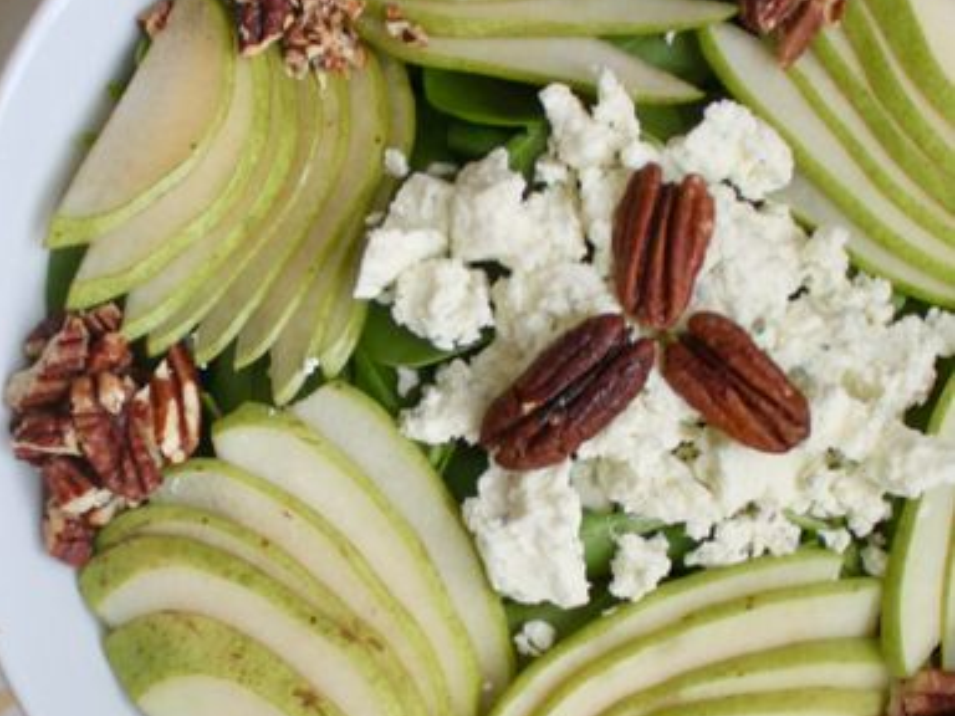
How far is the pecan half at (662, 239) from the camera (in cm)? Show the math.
Endpoints: (686, 175), (640, 328)
Actual size ≈ 3.0 cm
Apparent size = √((686 − 640)² + (328 − 175)²) = 160 px
Focal length ≈ 4600 px
Depth = focal length × actual size ÷ apparent size = 4600 × 3.0 ÷ 160 = 86.2 cm
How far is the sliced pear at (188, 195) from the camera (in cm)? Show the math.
Endpoints: (271, 64), (71, 306)
Actual size ≈ 6.0 cm
Apparent size = √((271 − 71)² + (306 − 64)²) = 314 px
Depth = focal length × actual size ÷ apparent size = 4600 × 6.0 ÷ 314 = 87.9 cm
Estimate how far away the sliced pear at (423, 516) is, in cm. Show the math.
Endpoints: (322, 386), (512, 675)
Actual size ≈ 6.7 cm
Apparent size = √((512 − 322)² + (675 − 386)²) = 346 px
Depth = focal length × actual size ÷ apparent size = 4600 × 6.7 ÷ 346 = 89.1 cm
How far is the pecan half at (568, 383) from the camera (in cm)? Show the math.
Endpoints: (634, 325), (498, 466)
Actual size ≈ 3.7 cm
Apparent size = √((634 − 498)² + (466 − 325)²) = 196 px
Depth = focal length × actual size ÷ apparent size = 4600 × 3.7 ÷ 196 = 86.8 cm
